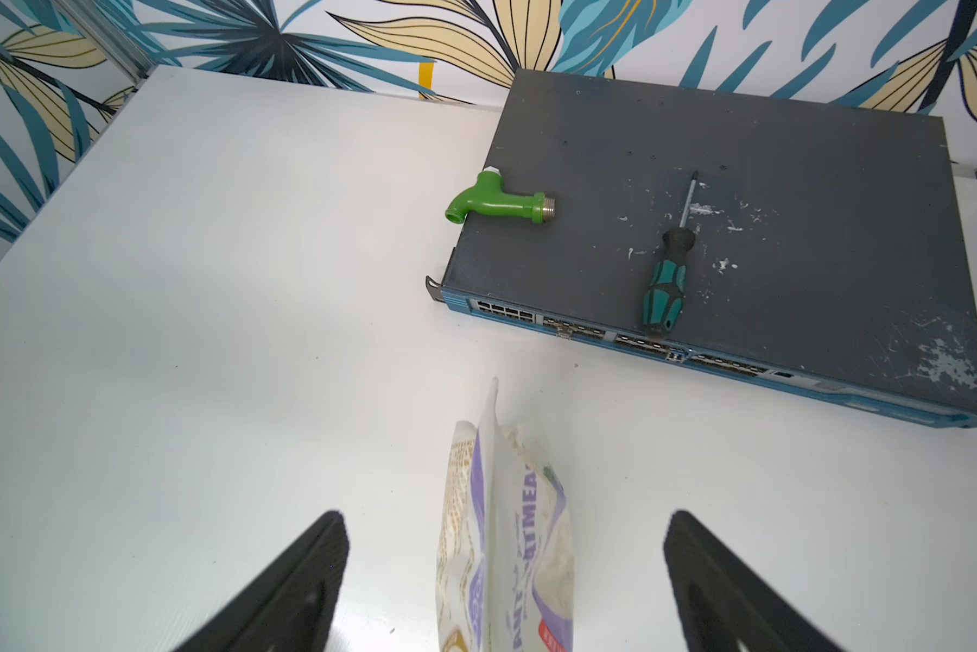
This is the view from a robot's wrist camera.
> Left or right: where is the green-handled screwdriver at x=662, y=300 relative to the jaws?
In the photo, the green-handled screwdriver at x=662, y=300 is found to the right of the gripper.
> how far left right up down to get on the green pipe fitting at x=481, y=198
To face the green pipe fitting at x=481, y=198 head-on, the hand should translate 2.5cm left and 2.8cm up.
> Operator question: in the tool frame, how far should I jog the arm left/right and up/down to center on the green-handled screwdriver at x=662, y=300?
In the gripper's own frame, pointing the fingers straight at the green-handled screwdriver at x=662, y=300 calls for a shift of 12.5cm right and 3.0cm down.
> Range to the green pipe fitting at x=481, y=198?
The distance from the camera to the green pipe fitting at x=481, y=198 is 35.6cm.
